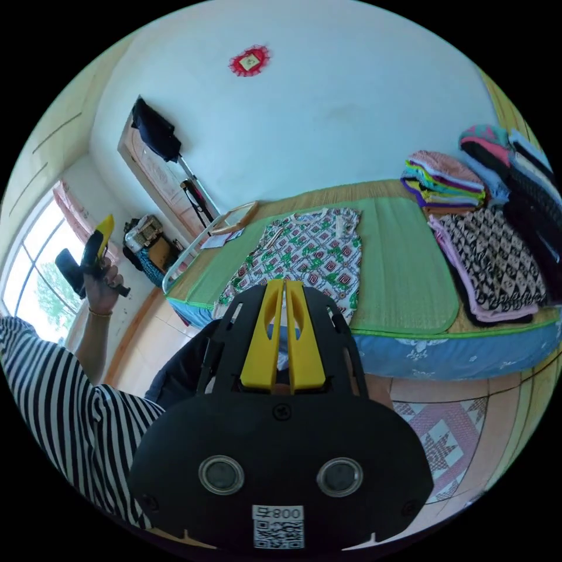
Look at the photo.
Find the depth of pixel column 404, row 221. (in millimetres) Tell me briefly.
Estimated at 720 millimeters.
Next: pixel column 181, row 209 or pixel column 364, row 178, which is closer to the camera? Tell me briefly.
Pixel column 364, row 178.
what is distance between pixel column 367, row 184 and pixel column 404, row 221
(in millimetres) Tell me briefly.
Around 652 millimeters.
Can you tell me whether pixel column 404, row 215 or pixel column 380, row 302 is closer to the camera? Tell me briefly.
Pretty sure it's pixel column 380, row 302.
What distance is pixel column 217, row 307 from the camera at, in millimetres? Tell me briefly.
Close to 859 millimeters.
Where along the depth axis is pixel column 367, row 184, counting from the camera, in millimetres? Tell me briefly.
Pixel column 367, row 184 sits about 1127 millimeters away.
